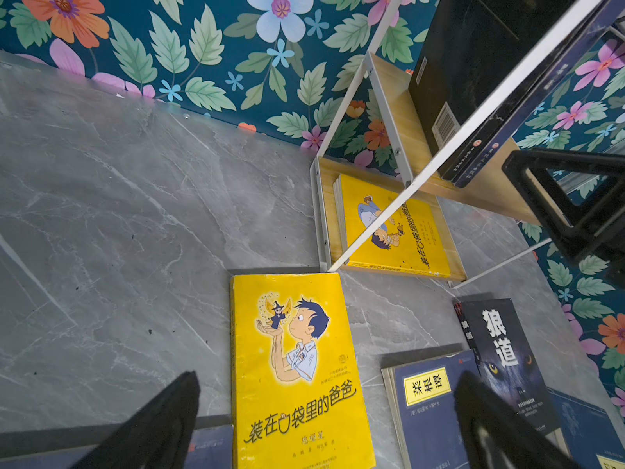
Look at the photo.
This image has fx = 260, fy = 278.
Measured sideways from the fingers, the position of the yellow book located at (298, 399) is 3.1 cm left.
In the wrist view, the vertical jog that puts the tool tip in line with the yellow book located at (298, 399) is 19.0 cm down.
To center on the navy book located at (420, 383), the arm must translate right.
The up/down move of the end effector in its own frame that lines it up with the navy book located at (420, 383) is 24.0 cm down.
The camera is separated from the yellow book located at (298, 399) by 28.8 cm.
